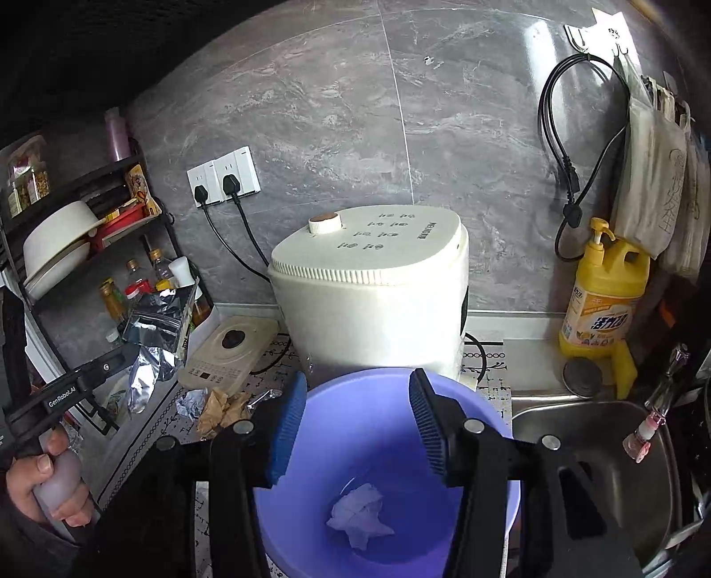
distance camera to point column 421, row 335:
8.9 in
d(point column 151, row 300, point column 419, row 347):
9.2 in
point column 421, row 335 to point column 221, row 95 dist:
20.1 in
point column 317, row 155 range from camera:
14.8 in
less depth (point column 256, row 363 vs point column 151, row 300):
point column 151, row 300
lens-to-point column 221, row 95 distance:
13.2 in
